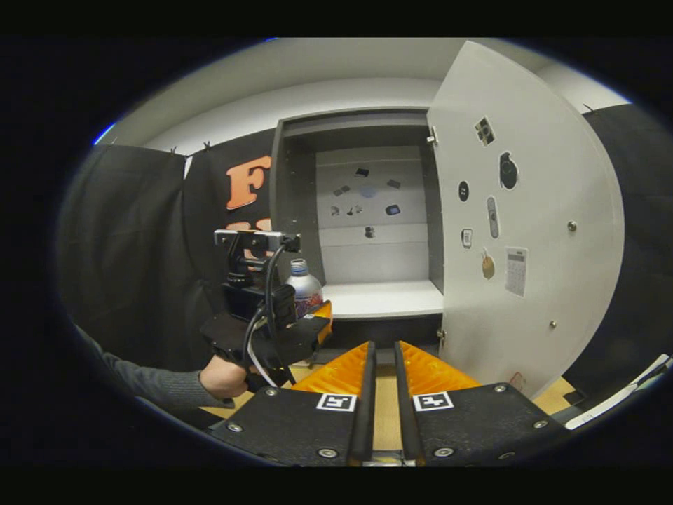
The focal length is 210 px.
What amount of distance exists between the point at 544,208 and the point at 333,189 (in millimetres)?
741

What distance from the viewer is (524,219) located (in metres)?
0.143

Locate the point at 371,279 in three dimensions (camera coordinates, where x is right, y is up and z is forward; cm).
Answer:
(13.5, -12.0, 82.3)

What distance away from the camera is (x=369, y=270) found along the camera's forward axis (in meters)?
0.819

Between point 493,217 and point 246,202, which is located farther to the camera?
point 246,202

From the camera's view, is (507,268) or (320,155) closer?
(507,268)

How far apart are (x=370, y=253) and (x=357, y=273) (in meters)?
0.102

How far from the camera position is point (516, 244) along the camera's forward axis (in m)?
0.164

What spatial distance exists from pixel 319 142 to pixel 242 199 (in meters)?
0.566

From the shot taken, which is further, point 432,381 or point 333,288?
point 333,288

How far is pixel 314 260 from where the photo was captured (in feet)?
2.424

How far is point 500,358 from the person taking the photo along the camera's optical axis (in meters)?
0.178

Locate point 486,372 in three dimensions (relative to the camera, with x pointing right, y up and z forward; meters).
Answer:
(0.218, -0.208, 0.206)

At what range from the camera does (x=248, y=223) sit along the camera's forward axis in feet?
3.221

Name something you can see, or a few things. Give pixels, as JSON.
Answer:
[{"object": "bottle", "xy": [303, 287]}]

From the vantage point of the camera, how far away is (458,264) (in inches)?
13.92

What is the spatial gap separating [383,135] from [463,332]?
628mm

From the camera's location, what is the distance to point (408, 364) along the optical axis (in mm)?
99
